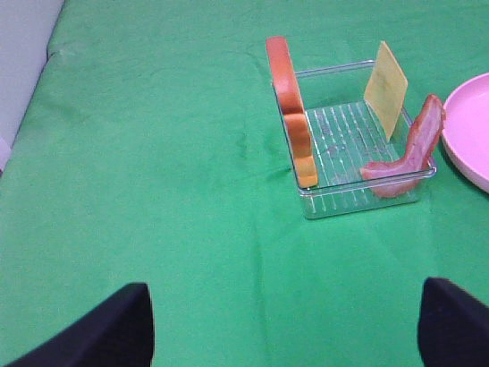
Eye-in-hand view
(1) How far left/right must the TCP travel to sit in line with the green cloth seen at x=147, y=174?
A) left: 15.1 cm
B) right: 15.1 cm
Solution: A
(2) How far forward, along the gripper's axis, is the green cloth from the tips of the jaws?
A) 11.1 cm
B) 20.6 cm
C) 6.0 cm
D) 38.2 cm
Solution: D
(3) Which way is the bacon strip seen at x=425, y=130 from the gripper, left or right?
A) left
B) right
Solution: B
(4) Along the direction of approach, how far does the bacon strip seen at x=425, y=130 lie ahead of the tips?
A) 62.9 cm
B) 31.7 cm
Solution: B
